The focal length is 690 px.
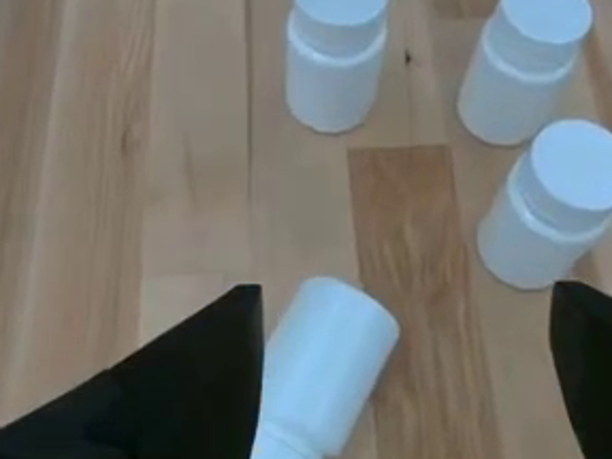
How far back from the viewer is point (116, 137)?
30.6cm

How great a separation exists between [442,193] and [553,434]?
0.107 m

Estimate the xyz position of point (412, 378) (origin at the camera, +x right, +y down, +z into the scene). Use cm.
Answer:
(4.1, 5.7, 26.4)

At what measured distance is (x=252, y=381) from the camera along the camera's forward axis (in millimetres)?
95

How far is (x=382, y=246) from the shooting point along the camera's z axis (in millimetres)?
287

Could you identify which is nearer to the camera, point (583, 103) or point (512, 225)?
point (512, 225)

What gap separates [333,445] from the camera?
226mm

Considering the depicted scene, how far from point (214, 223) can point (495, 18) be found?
0.460 ft

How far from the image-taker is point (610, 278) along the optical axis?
11.15 inches

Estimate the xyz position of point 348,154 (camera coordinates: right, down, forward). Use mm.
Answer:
(19, -33, 306)

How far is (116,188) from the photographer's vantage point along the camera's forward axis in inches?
11.66

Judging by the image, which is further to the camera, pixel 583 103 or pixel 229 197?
pixel 583 103

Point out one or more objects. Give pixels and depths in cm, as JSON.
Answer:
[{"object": "tipped-over white bottle", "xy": [310, 381], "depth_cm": 22.5}]

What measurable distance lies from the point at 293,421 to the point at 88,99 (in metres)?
0.178

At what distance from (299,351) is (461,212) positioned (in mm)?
106

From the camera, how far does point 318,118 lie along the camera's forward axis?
0.302 metres

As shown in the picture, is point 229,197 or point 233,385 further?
point 229,197

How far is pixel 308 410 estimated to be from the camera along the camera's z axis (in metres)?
0.222
